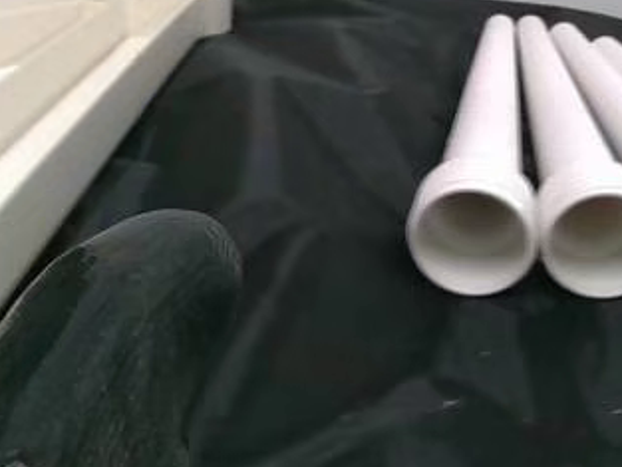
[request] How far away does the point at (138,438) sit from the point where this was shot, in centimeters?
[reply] It's about 7.3cm away.
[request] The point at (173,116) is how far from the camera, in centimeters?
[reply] 41.9cm, roughly.
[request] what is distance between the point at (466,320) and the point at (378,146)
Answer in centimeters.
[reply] I get 13.4cm.
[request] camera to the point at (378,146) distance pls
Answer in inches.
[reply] The point at (378,146) sits about 15.3in away.
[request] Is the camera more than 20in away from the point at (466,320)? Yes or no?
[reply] No
